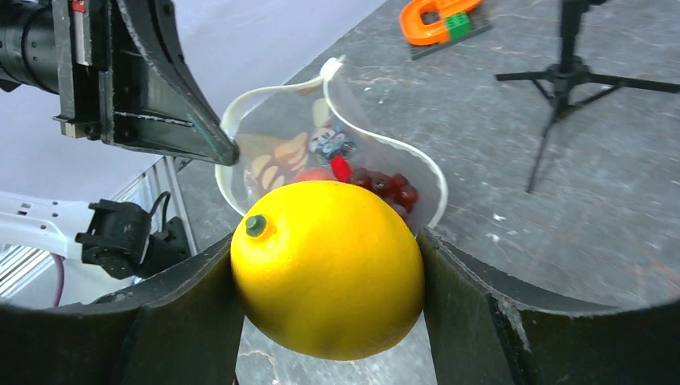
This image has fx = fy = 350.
**Question:** At what distance from the camera does the surface at (552,235) appear, in inches? A rough figure will do. Leave out the unit.
**Answer:** 13

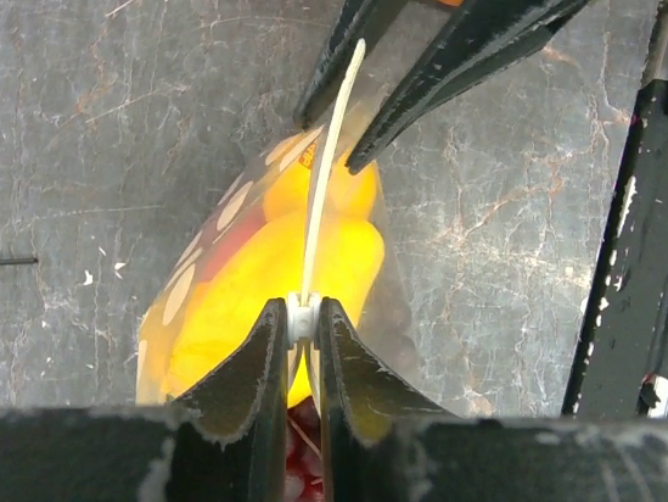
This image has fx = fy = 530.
**Question:** At what distance from the camera does the surface at (202,219) appear, in inches? A rough figure will do. Leave out the unit.
**Answer:** 15

